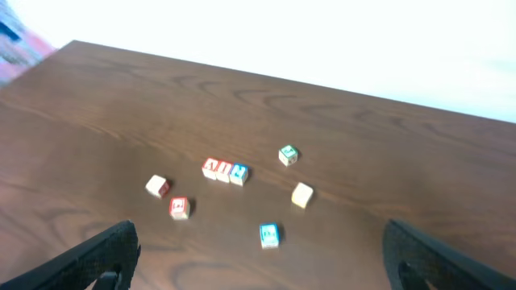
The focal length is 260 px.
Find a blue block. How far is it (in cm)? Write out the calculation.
Location: (269, 233)
Endpoints: (268, 223), (271, 247)
Apparent span = sqrt((271 - 268)**2 + (247 - 223)**2) = 24 px
Real span ~ 4.2 cm
Distance = focal length * real span / apparent span = 260 * 4.2 / 24 = 45.5 cm
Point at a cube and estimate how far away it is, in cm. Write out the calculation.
Location: (180, 205)
Endpoints: (179, 197), (179, 219)
Apparent span = 219 - 197 = 22 px
Real span ~ 4.2 cm
Distance = focal length * real span / apparent span = 260 * 4.2 / 22 = 49.6 cm
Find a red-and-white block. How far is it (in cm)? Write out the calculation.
Location: (158, 184)
Endpoints: (150, 180), (166, 193)
Apparent span = sqrt((166 - 150)**2 + (193 - 180)**2) = 21 px
Real span ~ 4.1 cm
Distance = focal length * real span / apparent span = 260 * 4.1 / 21 = 50.8 cm
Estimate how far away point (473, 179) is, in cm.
54.2
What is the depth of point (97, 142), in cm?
64.7
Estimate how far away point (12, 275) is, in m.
0.463
